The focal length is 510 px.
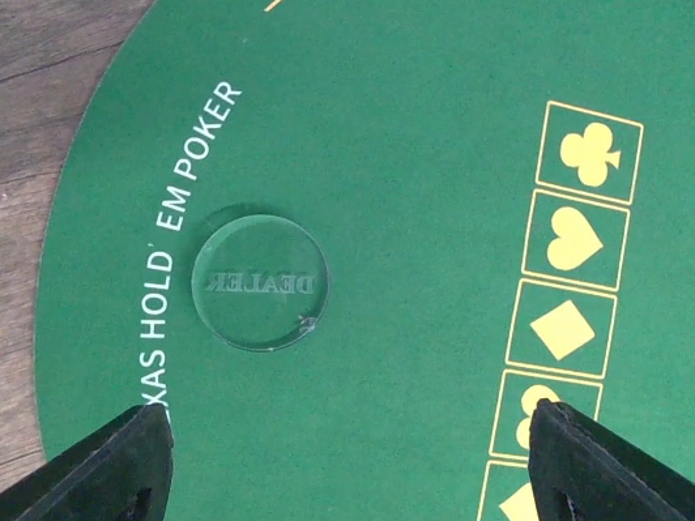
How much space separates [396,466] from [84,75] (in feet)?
0.75

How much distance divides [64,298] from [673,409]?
30.4 cm

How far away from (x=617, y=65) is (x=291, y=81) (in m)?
0.17

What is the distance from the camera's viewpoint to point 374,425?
0.24 meters

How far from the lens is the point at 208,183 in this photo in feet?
0.75

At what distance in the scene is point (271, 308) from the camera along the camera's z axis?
229 millimetres

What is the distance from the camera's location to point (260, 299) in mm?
228

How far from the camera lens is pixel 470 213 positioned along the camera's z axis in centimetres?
24.9

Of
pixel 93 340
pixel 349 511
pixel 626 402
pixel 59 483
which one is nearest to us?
pixel 59 483

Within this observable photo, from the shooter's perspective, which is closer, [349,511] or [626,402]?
[349,511]

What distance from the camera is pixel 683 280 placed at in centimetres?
26.9

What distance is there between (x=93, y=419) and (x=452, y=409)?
16.3 centimetres

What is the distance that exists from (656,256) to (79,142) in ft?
0.94

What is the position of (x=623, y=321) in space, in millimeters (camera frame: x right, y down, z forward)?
(143, 32, 264)

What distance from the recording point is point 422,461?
24.7 centimetres

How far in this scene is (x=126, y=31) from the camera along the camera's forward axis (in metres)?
0.22

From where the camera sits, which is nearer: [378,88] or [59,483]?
[59,483]

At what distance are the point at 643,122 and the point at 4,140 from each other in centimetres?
30.6

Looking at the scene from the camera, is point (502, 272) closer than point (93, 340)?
No

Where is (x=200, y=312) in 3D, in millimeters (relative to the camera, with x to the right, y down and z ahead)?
(-64, 23, 223)

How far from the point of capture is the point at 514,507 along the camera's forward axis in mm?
255

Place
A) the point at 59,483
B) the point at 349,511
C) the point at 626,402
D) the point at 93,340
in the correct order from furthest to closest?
the point at 626,402
the point at 349,511
the point at 93,340
the point at 59,483

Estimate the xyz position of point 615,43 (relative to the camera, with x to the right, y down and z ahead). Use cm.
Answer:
(14.0, -11.3, 26.1)
